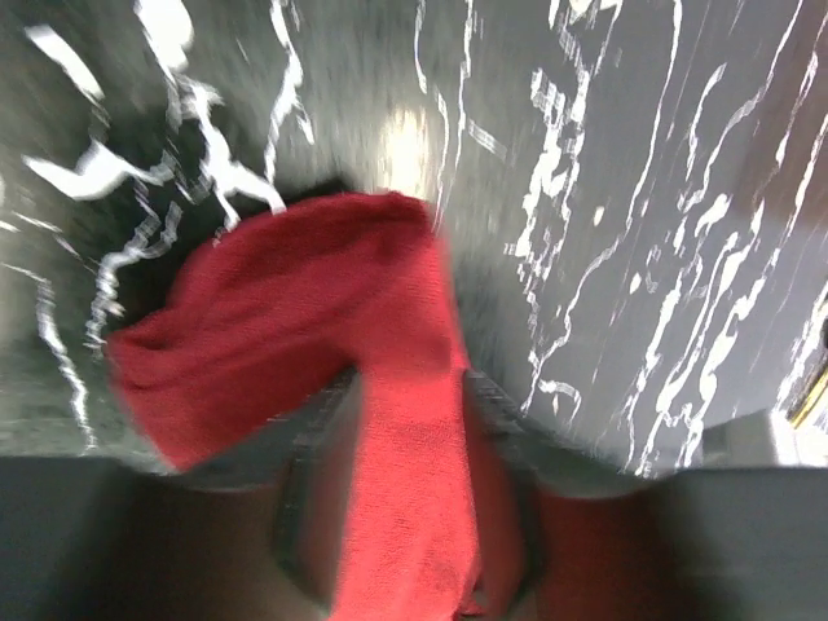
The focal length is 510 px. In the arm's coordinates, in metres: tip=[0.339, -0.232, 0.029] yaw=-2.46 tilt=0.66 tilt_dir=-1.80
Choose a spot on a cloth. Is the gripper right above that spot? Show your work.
Cloth: at (324, 287)
Spot straight below the gripper: (409, 380)
Error right in the image ≈ -0.022 m
Error up in the image ≈ 0.033 m
Image right, in the arm's axes = (cos(yaw), sin(yaw)) = (cos(-2.46), sin(-2.46)) = (-0.777, -0.630)
Image up, in the arm's axes = (-sin(yaw), cos(yaw)) = (0.630, -0.777)
Move = error right × image right + error up × image up = -0.022 × (-0.777, -0.630) + 0.033 × (0.630, -0.777) = (0.038, -0.012) m
Goal = tip + move = (0.339, -0.232) + (0.038, -0.012) = (0.377, -0.244) m
Length of the move = √(0.038² + (-0.012)²) = 0.040 m
Lined up (within 0.02 m)? 0.040 ≥ 0.02, so no
